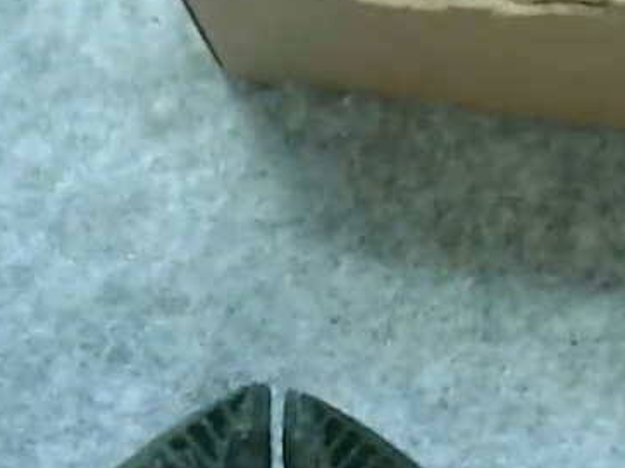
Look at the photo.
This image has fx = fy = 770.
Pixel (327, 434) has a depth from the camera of 11 centimetres.
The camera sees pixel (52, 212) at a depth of 14 centimetres.
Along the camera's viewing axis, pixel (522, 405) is 13 centimetres out.
